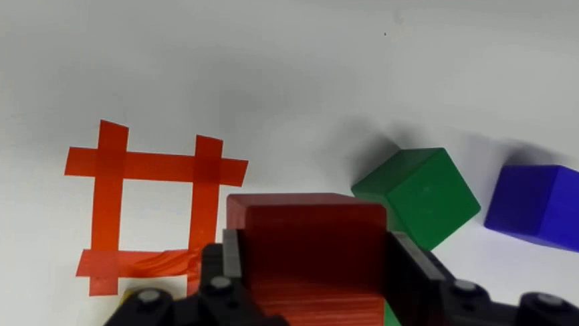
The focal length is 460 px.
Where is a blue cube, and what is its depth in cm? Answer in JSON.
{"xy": [549, 207], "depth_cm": 30.3}
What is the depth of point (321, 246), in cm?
15.7
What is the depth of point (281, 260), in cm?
15.6
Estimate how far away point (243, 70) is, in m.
0.31
